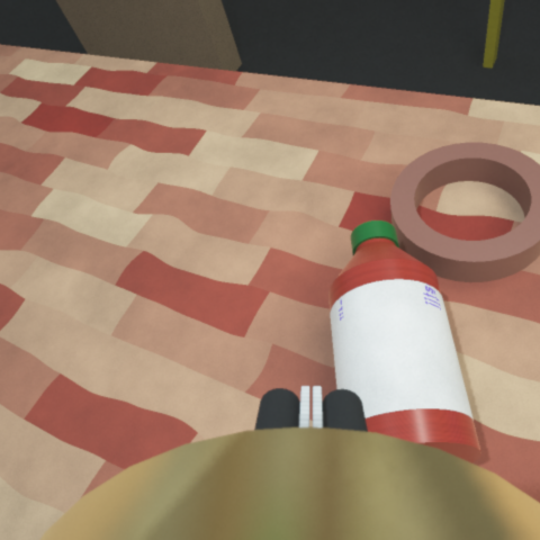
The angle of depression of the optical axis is 52°.
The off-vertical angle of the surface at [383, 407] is 73°.
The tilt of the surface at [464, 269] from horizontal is 90°.
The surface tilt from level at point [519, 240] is 0°.
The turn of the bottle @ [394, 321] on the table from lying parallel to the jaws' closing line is 86°.
